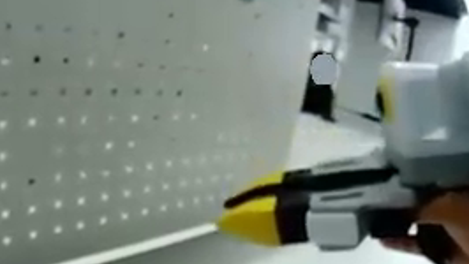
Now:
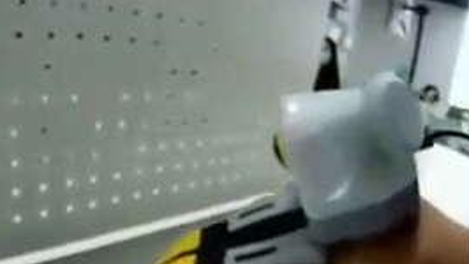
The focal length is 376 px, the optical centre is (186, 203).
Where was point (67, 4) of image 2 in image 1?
[53, 28]
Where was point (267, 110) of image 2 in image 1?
[253, 126]
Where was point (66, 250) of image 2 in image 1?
out of view
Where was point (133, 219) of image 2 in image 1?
[121, 239]
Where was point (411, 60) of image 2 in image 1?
hidden
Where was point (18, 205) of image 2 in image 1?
[7, 226]
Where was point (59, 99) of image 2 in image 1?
[46, 122]
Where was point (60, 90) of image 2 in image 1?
[47, 113]
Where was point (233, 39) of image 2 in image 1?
[219, 59]
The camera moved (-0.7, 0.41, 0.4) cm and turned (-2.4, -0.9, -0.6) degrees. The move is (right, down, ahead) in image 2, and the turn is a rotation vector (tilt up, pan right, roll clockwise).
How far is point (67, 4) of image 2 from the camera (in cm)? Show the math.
In image 1: (53, 28)
Lens distortion: too large to triangulate
Estimated depth ≈ 25.1 cm
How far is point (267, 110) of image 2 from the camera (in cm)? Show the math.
In image 1: (253, 126)
Lens distortion: small
Corrected for the turn = (253, 126) rotated by (2.4, 0.9, 0.6) degrees = (261, 110)
Parallax in x = 261 − 267 = -6 px, too small to triangulate
Estimated depth ≈ 46.8 cm
